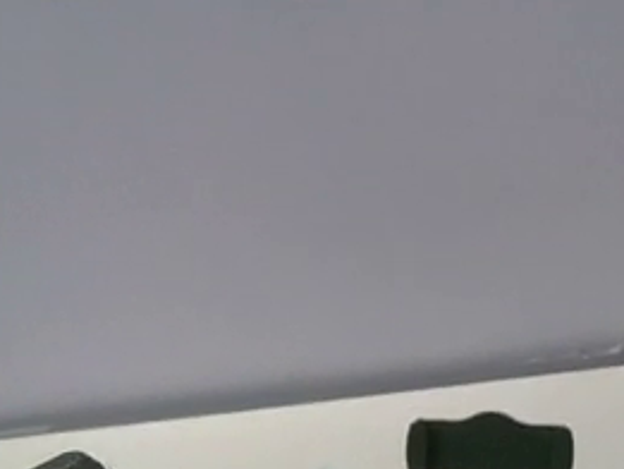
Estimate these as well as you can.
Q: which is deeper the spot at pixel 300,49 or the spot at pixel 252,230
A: spot at pixel 252,230
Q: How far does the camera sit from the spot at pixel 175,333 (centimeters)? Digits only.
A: 84.9
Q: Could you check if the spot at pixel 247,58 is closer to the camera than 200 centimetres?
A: yes
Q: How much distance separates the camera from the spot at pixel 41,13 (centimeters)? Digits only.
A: 68.1
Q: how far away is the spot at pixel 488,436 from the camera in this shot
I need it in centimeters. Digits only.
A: 46.9
